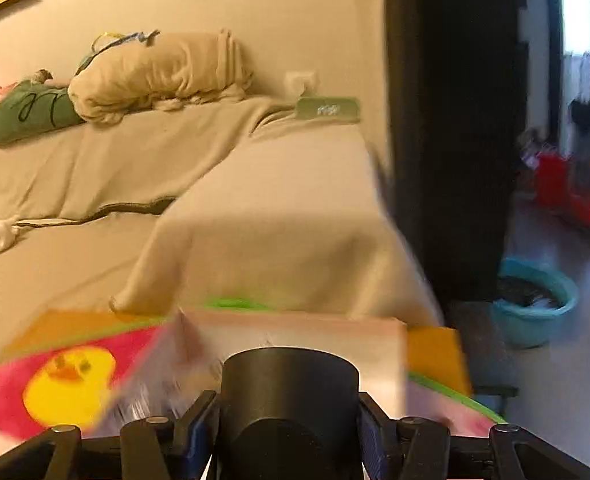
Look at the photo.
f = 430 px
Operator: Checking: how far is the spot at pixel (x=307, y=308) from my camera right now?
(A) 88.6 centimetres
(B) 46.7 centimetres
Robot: (B)
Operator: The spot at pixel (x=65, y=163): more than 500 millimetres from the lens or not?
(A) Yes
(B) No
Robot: (A)
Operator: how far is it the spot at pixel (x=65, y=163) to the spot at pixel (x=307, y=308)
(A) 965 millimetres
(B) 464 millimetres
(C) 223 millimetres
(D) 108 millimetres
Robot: (A)
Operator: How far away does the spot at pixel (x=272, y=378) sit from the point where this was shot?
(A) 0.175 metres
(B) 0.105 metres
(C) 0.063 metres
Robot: (B)
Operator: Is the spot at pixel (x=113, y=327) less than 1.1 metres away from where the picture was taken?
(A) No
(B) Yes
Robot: (B)
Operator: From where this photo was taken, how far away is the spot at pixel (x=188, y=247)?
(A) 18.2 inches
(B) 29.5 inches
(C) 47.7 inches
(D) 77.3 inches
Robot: (A)
